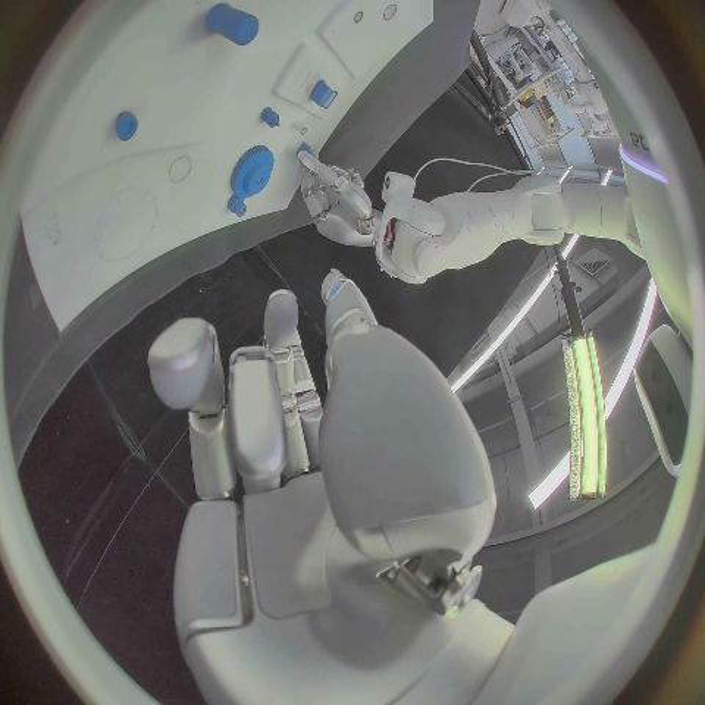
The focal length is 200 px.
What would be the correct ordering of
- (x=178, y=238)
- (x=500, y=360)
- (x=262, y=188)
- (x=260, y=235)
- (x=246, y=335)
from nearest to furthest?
(x=178, y=238) → (x=262, y=188) → (x=260, y=235) → (x=246, y=335) → (x=500, y=360)

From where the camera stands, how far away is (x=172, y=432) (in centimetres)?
51.0

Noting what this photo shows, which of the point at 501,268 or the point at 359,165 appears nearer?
the point at 359,165

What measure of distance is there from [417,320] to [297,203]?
0.92 metres

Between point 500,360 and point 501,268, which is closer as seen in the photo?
point 501,268

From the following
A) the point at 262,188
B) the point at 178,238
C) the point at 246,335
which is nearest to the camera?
the point at 178,238

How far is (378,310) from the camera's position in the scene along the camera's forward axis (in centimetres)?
110.8

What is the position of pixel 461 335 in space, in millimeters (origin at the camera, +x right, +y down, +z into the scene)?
(765, -87, 1172)

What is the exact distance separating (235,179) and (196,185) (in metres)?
0.05

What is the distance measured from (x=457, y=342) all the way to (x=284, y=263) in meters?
1.13

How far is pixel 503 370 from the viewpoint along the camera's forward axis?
2.17 m

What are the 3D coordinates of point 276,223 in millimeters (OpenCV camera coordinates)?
(-153, -229, 393)

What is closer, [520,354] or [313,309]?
[313,309]

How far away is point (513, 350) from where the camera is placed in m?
2.41

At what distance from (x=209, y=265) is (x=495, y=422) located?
319.5cm

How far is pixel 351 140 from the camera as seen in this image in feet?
1.09

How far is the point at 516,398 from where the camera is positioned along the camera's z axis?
1.90 metres

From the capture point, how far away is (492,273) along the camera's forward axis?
3.454 ft

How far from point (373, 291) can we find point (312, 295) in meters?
0.34

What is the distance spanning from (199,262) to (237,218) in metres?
0.08

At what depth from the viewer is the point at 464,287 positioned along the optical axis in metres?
1.08

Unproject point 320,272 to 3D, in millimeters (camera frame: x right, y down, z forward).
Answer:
(-131, -342, 1027)

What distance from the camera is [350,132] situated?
0.30m
